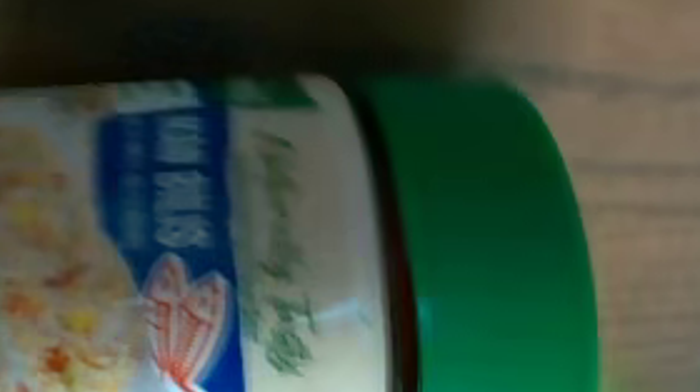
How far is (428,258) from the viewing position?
9.7 cm

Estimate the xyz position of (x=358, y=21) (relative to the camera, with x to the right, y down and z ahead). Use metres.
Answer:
(0.001, -0.029, 0.136)

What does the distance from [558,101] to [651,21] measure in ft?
0.068

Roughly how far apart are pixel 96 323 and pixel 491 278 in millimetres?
46

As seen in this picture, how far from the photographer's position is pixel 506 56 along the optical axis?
0.145 m

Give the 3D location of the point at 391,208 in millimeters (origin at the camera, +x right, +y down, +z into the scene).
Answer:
(5, 1, 99)

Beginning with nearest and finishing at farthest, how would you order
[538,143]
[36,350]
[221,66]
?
[36,350], [538,143], [221,66]

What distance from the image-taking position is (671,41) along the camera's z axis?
150 mm

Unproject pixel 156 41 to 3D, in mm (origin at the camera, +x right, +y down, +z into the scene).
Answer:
(-32, -26, 131)

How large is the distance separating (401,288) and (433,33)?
2.31 inches

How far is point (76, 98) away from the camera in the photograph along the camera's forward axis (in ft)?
0.336

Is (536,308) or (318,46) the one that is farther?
(318,46)

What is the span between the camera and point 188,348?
0.294 ft

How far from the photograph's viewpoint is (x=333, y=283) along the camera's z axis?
94 mm

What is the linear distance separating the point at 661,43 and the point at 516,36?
0.028 metres

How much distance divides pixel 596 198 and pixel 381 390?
0.090 meters

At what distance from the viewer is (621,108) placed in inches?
6.19

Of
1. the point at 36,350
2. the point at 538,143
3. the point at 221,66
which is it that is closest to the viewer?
the point at 36,350

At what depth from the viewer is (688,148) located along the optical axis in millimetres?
166

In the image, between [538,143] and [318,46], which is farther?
[318,46]

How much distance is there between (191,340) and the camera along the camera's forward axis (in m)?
0.090

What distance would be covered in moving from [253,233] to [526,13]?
72mm
